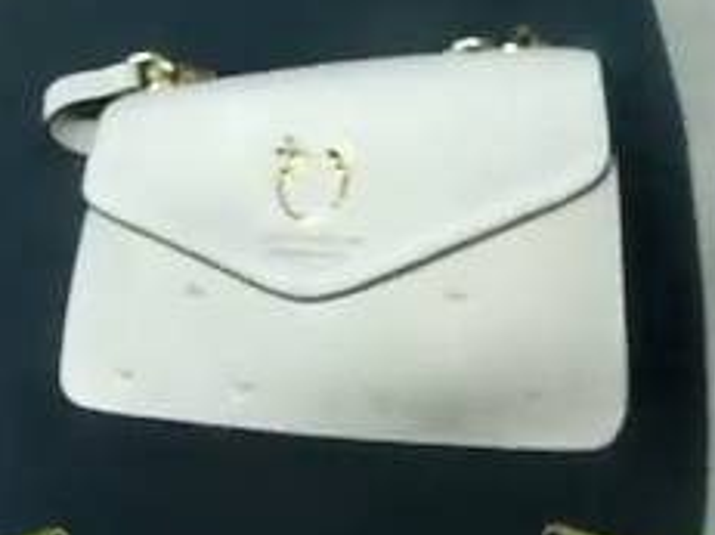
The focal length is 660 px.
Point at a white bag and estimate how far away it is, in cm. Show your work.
Pixel: (342, 252)
Edge pixels: (331, 68), (340, 439)
Span in pixels = sqrt((340 - 331)^2 + (439 - 68)^2) = 371 px
Real span: about 12.3 cm
Depth = focal length * real span / span in pixels = 660 * 12.3 / 371 = 21.9 cm
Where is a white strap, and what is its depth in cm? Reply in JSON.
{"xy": [72, 100], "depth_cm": 26.8}
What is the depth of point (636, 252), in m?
0.225
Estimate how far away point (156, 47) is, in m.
0.315
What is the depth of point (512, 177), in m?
0.187
